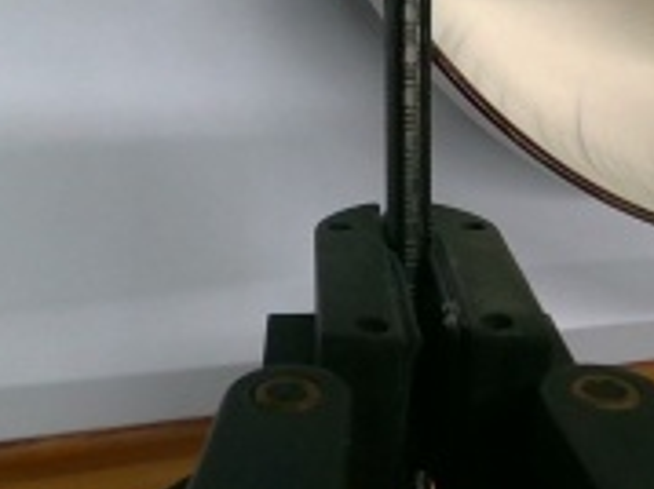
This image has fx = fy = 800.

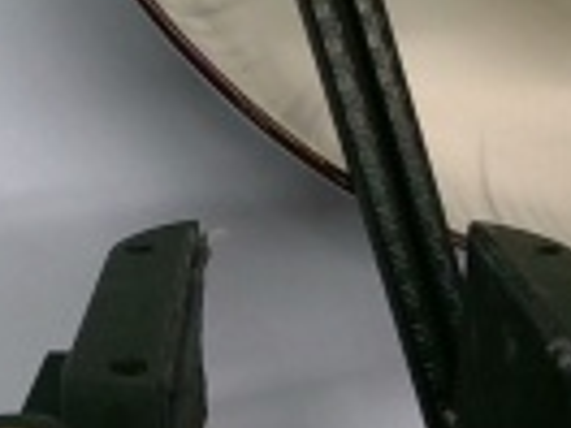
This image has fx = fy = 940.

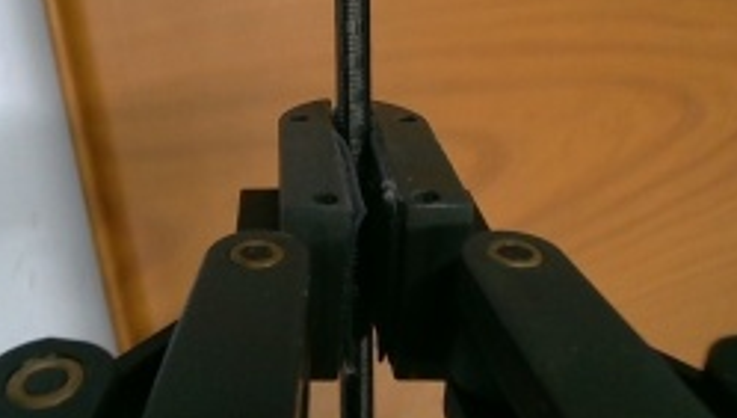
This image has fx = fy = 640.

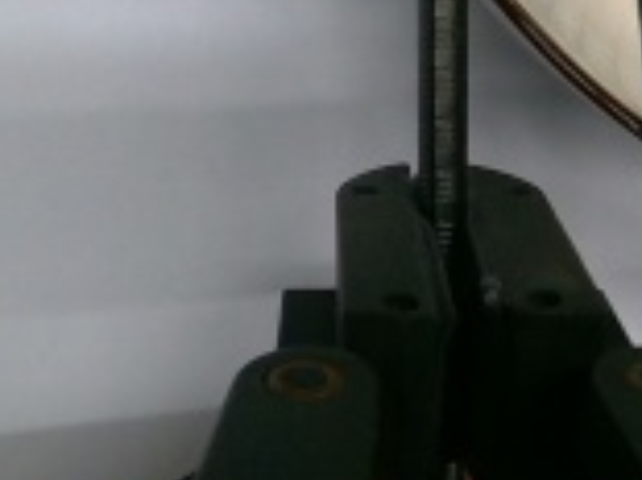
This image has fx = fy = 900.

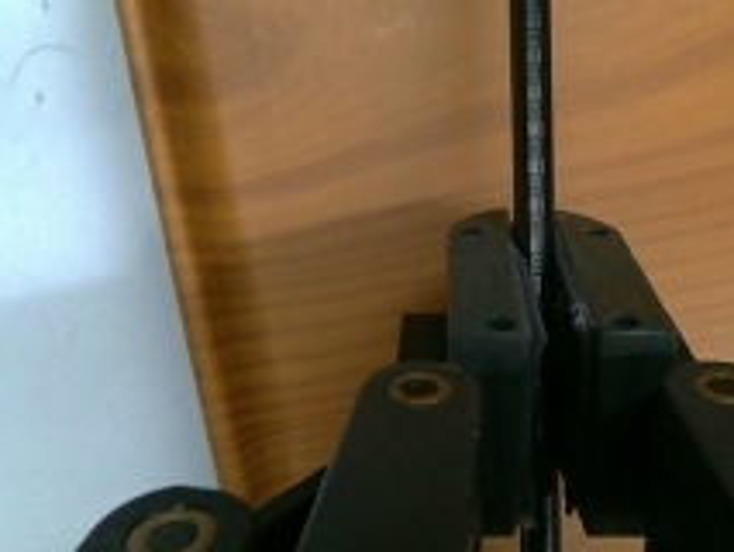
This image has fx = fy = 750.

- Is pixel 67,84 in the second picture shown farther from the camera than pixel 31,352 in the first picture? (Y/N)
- Y
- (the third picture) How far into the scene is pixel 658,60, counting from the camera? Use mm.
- 227 mm
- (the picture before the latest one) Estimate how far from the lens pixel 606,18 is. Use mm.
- 124 mm
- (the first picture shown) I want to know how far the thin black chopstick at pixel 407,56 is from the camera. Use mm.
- 89 mm
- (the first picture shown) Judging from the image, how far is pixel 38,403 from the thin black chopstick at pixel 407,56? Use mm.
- 76 mm
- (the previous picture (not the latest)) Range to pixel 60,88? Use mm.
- 113 mm
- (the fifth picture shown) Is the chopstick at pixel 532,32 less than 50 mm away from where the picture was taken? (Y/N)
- N
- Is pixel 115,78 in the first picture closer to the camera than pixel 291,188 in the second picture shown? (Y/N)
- Y
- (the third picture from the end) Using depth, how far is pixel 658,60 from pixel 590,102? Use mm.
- 37 mm
